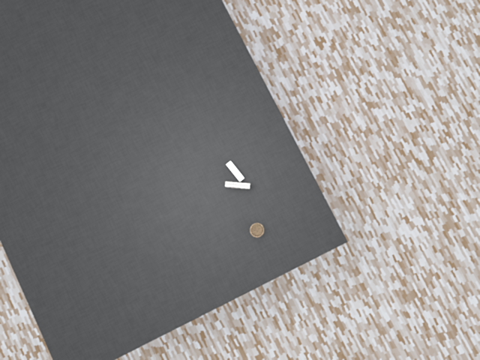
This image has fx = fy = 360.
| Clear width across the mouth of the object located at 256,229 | 3.8 cm |
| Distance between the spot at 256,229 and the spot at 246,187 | 14.2 cm |
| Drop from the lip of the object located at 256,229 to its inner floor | 1.7 cm |
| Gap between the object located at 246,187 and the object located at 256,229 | 10.9 cm |
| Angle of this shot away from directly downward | 4 deg |
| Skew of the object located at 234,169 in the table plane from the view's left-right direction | 51 deg |
